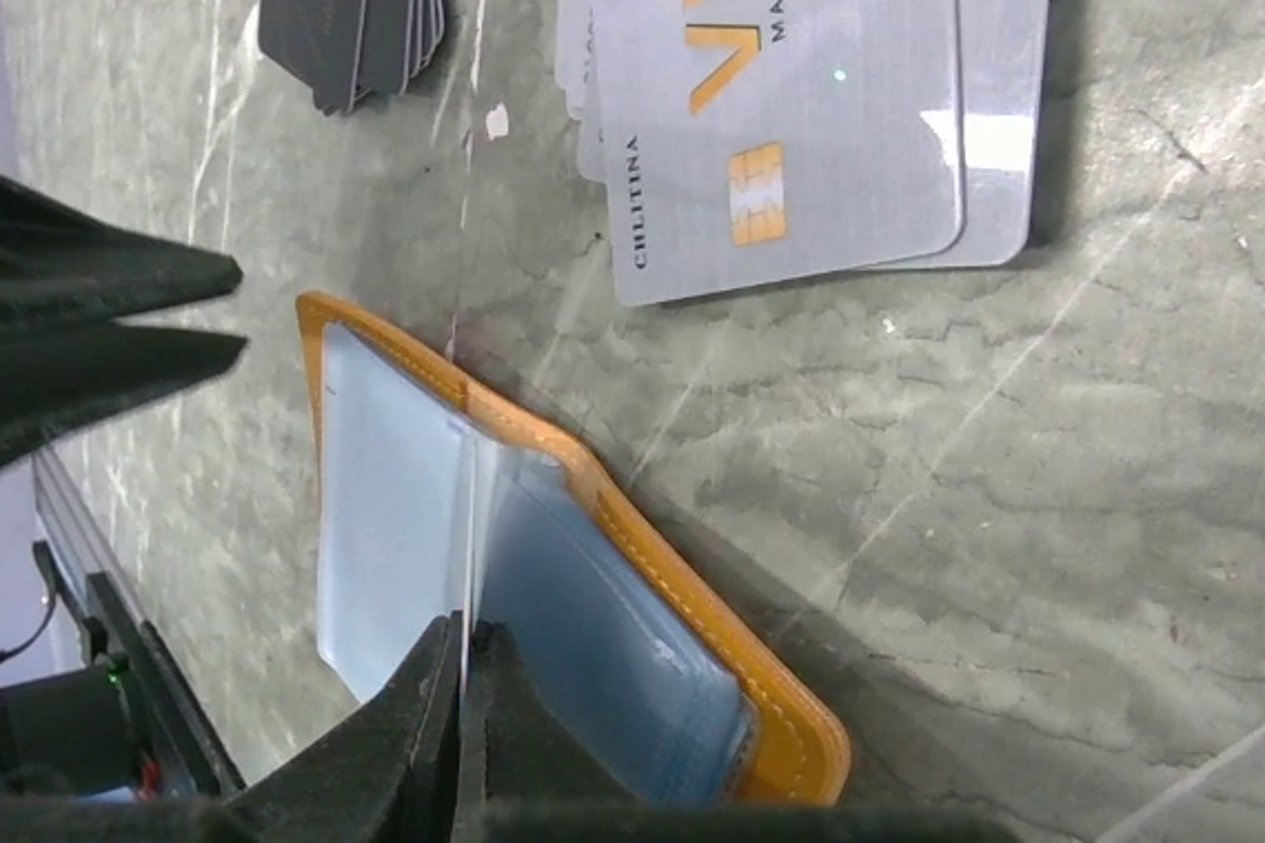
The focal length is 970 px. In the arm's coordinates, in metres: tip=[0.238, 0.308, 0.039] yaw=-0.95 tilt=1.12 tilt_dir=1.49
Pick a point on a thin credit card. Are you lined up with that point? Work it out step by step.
Thin credit card: at (782, 96)
Where the gripper would land if lowered straight down: (557, 620)
Error right in the image ≈ 0.035 m
Error up in the image ≈ 0.075 m
Image right, in the arm's axes = (cos(yaw), sin(yaw)) = (cos(-0.95), sin(-0.95)) = (0.582, -0.813)
Image up, in the arm's axes = (-sin(yaw), cos(yaw)) = (0.813, 0.582)
Move = error right · image right + error up · image up = 0.035 · (0.582, -0.813) + 0.075 · (0.813, 0.582) = (0.081, 0.015) m
New position = tip + move = (0.238, 0.308) + (0.081, 0.015) = (0.319, 0.323) m
Length of the move = √(0.081² + 0.015²) = 0.082 m
Lined up (within 0.02 m)? 0.082 ≥ 0.02, so no
